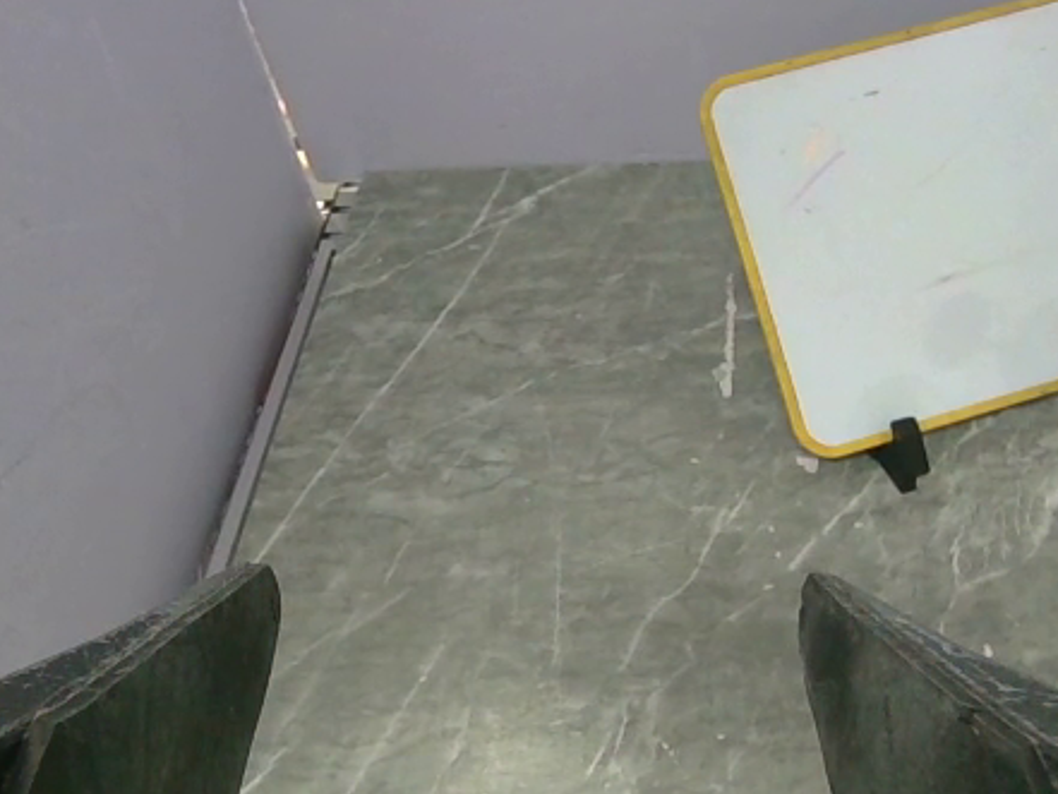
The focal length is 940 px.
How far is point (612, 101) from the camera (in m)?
0.657
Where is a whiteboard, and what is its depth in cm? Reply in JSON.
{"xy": [996, 202], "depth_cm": 50.8}
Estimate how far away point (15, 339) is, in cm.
41.5
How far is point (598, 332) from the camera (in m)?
0.601
